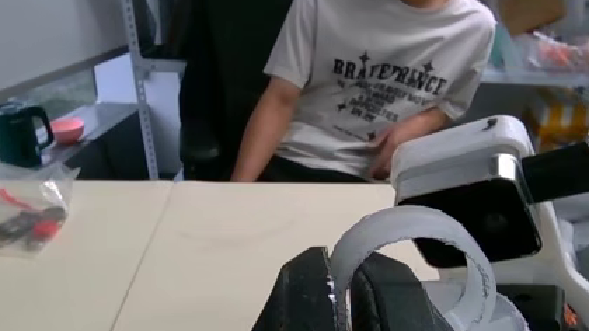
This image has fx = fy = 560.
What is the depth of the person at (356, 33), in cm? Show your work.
Actual size: about 43.1 cm
Endpoints: (288, 12), (482, 73)
Size in the image = sqrt((482 - 288)^2 + (73 - 12)^2) = 203 px
Distance from the camera = focal length * actual size / size in the image = 560 * 43.1 / 203 = 118.9 cm
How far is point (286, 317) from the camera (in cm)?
7.4
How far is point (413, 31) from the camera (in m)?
1.09
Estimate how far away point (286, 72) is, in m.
1.14
